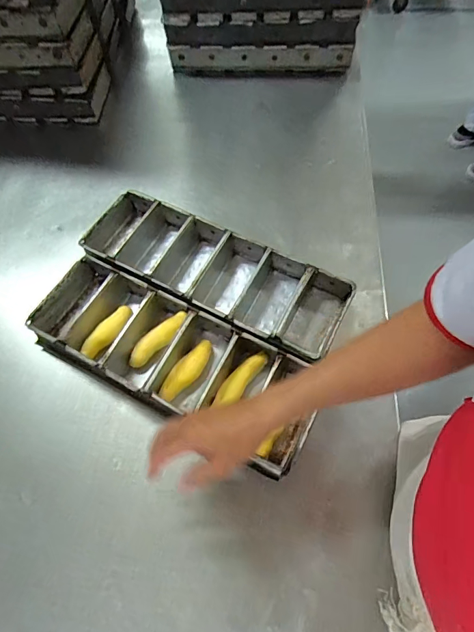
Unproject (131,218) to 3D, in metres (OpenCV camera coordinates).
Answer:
(-0.216, -0.200, 0.788)

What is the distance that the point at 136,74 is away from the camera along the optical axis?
1.123 metres

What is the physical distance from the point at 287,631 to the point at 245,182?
752mm

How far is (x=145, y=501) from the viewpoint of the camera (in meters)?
0.561

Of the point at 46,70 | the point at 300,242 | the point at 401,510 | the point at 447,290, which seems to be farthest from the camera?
the point at 46,70

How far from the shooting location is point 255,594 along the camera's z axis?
501 millimetres

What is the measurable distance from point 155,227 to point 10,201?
0.335 metres

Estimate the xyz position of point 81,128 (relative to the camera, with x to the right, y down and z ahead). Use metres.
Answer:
(-0.387, -0.468, 0.956)

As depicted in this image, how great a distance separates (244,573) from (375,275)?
0.522 m

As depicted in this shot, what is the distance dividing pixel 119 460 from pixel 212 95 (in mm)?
837

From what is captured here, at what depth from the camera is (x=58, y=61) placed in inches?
32.08

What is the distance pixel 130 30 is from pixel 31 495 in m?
1.225

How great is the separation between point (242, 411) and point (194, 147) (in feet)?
2.177

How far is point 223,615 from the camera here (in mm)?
493

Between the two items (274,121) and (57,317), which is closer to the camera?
(57,317)

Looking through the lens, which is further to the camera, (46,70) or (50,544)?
(46,70)

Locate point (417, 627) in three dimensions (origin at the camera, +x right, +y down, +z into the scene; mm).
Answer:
(169, 291, 367)

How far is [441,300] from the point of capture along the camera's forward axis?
1.165 ft

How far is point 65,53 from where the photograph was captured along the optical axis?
80.0 centimetres

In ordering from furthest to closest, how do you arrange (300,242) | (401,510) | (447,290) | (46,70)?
(46,70)
(300,242)
(401,510)
(447,290)

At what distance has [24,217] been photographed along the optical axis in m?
0.816

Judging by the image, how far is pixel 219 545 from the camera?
1.738 ft

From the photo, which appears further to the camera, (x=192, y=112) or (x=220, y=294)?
(x=192, y=112)
